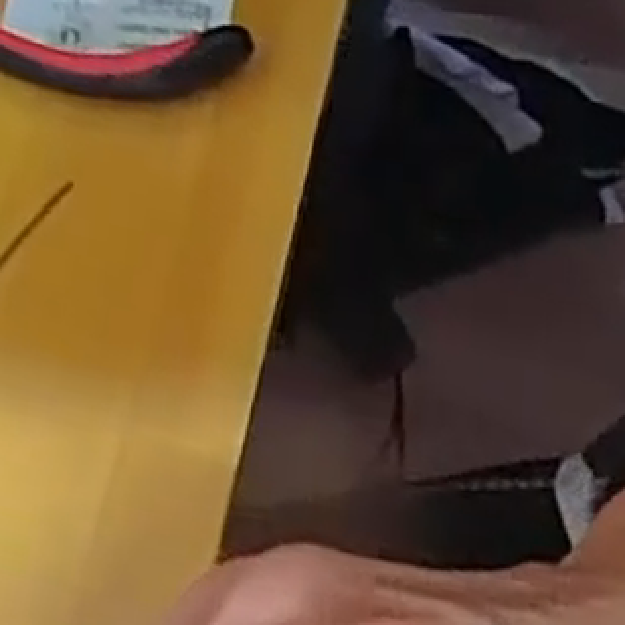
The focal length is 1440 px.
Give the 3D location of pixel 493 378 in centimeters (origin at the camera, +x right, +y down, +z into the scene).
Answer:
(10.8, 3.9, 86.5)

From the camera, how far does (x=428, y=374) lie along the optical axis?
866 mm

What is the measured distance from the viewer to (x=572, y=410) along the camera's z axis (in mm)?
859

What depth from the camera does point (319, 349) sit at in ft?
2.824

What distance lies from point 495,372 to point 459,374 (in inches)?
0.84

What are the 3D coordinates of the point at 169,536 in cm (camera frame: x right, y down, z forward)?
(-3.1, 4.9, 31.6)

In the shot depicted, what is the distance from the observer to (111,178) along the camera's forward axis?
353 mm

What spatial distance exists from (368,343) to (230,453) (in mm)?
549

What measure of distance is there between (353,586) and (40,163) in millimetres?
215

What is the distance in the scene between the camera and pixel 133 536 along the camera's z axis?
31.6 cm

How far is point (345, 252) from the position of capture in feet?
2.885

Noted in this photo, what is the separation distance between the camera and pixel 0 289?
337 millimetres

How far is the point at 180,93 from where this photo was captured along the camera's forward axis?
360 millimetres

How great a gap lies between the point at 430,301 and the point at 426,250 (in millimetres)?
33

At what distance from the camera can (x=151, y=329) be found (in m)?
0.334

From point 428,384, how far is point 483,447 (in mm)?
50

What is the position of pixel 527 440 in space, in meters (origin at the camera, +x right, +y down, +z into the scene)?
(0.126, 0.075, 0.853)
